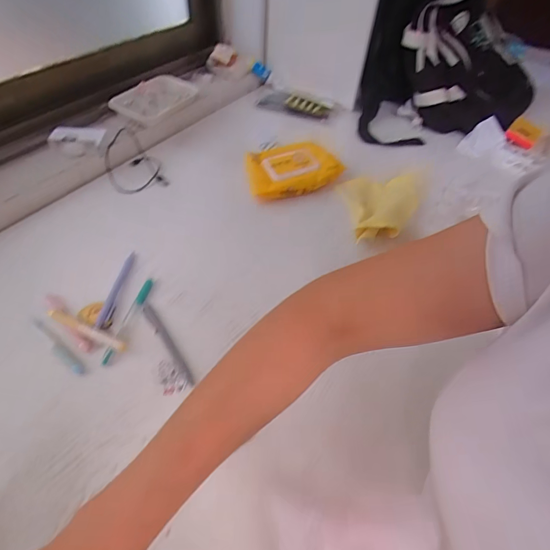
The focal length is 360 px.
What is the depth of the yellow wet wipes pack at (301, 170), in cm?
66.5
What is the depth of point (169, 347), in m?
0.442
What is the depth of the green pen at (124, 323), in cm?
46.4
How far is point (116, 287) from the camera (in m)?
0.494
